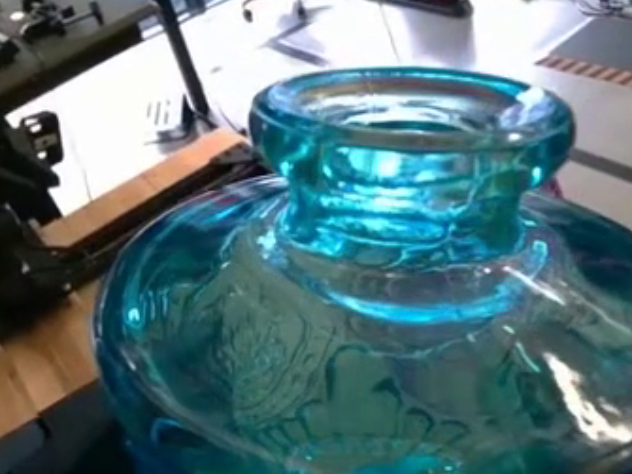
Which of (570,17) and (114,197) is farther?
(570,17)

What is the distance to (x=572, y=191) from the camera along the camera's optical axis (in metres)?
2.03

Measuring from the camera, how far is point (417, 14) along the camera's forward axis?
335.2 centimetres

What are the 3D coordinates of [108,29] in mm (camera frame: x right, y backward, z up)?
(-381, -1128, 380)

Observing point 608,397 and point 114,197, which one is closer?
point 608,397

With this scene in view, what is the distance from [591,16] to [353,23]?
1207 millimetres

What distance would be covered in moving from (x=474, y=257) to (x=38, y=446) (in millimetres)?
54

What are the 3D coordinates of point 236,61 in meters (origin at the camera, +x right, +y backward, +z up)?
(-0.434, -3.373, 0.956)

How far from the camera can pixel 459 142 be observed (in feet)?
0.22

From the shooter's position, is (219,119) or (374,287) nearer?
(374,287)

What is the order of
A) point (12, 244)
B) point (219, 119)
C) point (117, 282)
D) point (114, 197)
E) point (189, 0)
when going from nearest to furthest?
point (117, 282)
point (12, 244)
point (114, 197)
point (219, 119)
point (189, 0)

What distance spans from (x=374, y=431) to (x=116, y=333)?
1.33 inches

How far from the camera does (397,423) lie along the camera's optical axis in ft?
0.20

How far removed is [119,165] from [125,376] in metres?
2.78

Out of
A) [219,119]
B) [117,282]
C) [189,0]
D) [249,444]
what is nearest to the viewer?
[249,444]

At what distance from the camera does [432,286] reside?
71 millimetres

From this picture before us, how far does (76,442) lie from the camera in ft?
0.22

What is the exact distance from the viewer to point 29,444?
66mm

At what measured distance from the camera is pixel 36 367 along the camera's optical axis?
700mm

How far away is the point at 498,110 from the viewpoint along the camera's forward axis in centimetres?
8.0

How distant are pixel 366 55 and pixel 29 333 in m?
2.63

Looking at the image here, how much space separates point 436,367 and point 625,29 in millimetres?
3158

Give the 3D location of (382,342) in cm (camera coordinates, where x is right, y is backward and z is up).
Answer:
(0.7, -6.6, -1.2)
